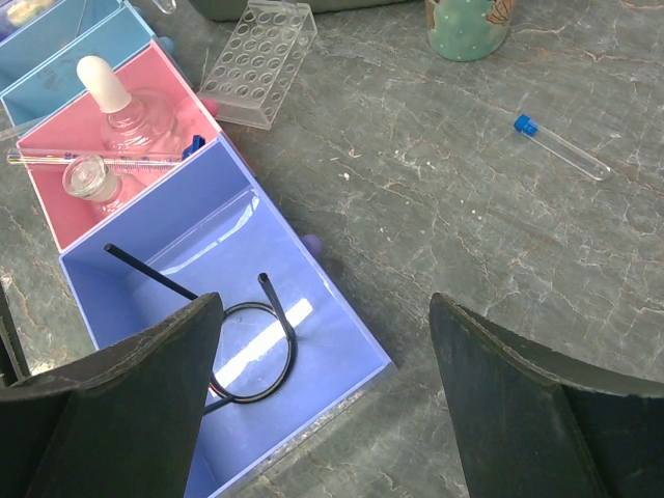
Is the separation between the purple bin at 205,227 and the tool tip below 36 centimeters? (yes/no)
yes
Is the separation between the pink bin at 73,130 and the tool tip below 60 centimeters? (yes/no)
yes
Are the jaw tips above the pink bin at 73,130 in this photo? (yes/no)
no
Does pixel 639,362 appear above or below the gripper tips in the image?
below
